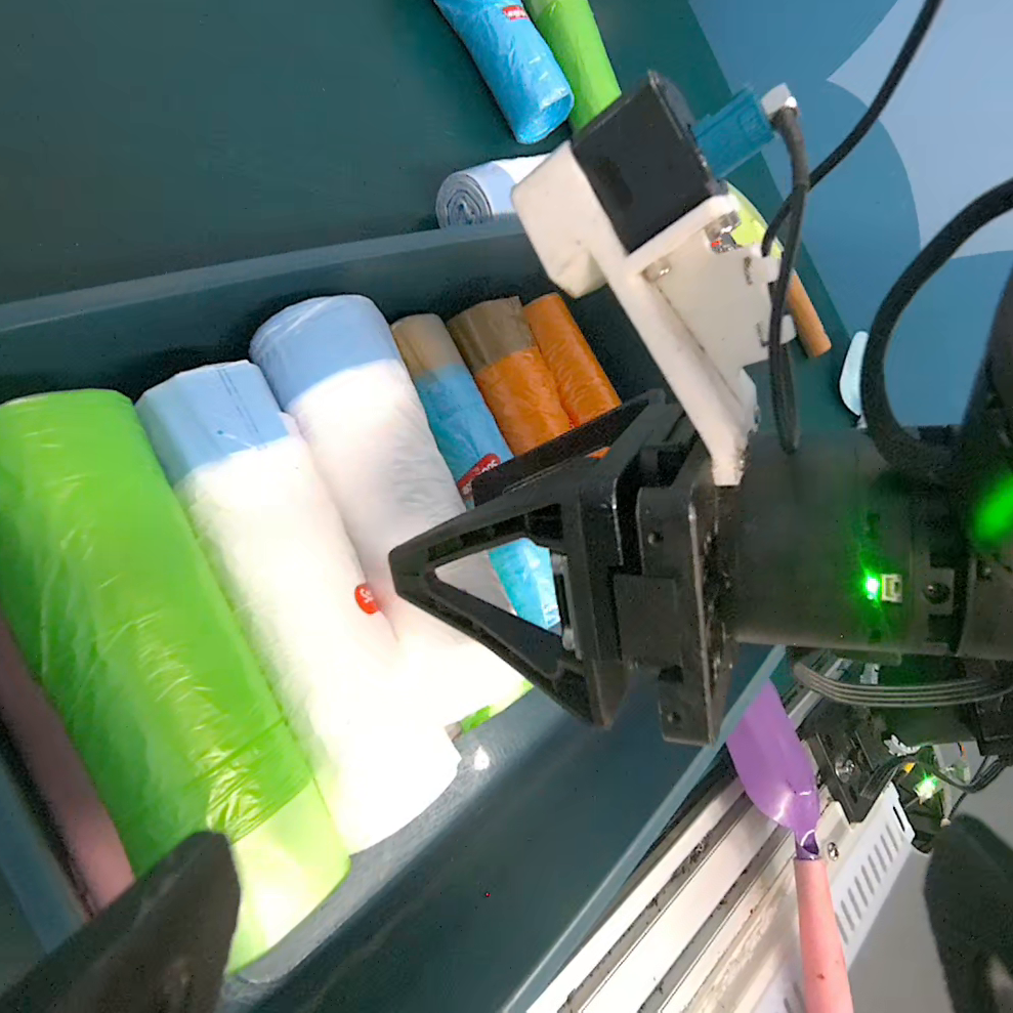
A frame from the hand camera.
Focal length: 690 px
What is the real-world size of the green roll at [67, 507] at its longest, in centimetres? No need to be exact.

~14 cm

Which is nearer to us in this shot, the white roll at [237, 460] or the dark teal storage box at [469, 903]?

the white roll

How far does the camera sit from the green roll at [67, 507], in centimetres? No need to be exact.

~17 cm

